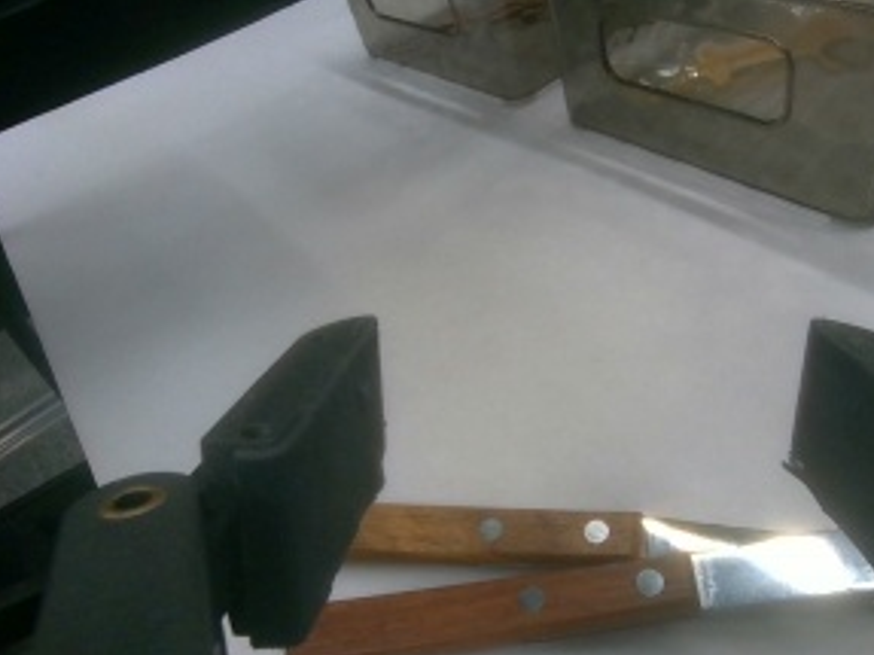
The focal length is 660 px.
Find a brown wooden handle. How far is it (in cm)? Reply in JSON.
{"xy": [473, 534], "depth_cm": 16.5}
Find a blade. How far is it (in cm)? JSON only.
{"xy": [796, 565], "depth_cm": 14.3}
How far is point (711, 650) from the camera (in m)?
0.15
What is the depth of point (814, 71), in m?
0.20
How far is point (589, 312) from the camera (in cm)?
22.8
